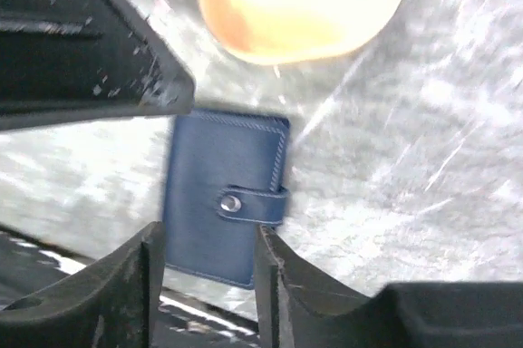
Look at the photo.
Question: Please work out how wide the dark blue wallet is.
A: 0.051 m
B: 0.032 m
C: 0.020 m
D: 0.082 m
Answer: D

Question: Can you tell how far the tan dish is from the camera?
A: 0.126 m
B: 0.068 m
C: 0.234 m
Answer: C

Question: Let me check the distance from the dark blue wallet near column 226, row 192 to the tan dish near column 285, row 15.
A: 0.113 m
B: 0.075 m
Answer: A

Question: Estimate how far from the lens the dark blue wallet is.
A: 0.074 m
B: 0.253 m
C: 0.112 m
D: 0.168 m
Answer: B

